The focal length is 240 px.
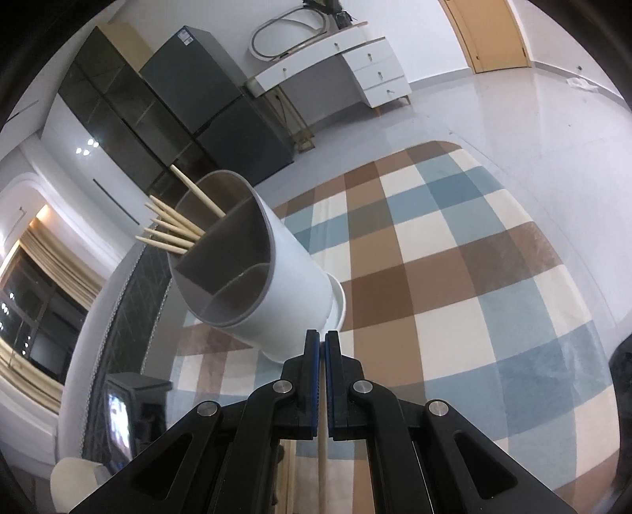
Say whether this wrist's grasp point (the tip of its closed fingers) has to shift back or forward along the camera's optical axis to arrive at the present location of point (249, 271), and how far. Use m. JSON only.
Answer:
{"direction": "forward", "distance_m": 0.054}

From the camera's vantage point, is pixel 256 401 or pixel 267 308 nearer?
pixel 256 401

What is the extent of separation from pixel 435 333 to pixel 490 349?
5.3cm

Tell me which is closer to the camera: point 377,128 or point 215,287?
point 215,287

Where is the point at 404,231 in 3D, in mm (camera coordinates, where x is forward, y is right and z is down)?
(283, 100, -52)

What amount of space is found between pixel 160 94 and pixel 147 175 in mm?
802

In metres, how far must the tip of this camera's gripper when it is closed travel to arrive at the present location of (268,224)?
0.093

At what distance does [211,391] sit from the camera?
0.288 meters

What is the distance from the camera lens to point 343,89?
166.1 cm

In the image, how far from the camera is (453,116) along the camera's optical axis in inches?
41.69

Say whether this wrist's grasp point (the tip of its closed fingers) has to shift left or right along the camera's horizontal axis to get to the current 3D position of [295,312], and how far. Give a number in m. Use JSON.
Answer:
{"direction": "left", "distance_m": 0.023}

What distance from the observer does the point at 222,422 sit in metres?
0.065

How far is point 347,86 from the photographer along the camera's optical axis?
1643mm

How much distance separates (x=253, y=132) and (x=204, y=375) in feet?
5.420

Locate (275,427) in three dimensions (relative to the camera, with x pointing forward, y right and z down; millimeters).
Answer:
(66, -15, 49)

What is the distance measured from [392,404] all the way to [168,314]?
3.212 ft

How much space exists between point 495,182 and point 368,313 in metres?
0.245

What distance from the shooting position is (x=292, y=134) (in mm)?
1880

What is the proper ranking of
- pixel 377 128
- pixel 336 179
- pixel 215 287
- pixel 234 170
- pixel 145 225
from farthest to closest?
pixel 145 225
pixel 234 170
pixel 377 128
pixel 336 179
pixel 215 287

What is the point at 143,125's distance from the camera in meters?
1.286

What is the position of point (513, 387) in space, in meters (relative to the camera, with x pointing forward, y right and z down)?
(0.131, 0.149, 0.088)

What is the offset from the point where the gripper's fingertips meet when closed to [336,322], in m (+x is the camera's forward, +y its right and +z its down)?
(0.114, 0.013, 0.012)

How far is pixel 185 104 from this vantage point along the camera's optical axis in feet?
3.903

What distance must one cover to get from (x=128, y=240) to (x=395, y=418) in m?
3.033

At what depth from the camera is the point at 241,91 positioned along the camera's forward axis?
1.212 metres

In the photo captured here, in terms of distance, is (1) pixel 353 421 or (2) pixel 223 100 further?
(2) pixel 223 100

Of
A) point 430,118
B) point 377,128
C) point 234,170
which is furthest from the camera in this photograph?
point 234,170
